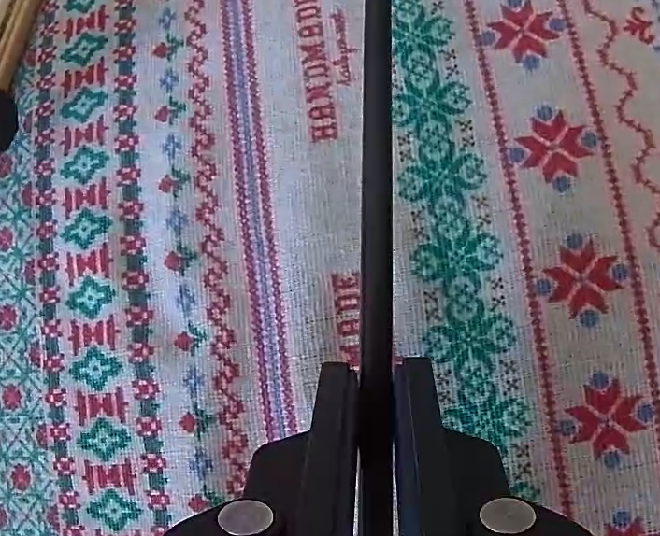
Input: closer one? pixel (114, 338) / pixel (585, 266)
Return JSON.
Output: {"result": "pixel (585, 266)"}
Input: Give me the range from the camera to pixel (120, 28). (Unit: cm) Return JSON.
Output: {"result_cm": 18.1}
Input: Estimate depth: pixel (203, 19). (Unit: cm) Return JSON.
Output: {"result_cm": 17.2}
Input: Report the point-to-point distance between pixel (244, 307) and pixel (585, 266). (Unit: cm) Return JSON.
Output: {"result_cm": 7.5}
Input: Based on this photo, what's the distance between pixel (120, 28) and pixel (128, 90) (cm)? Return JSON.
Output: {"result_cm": 2.1}
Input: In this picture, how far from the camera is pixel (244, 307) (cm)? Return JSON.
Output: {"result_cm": 15.6}
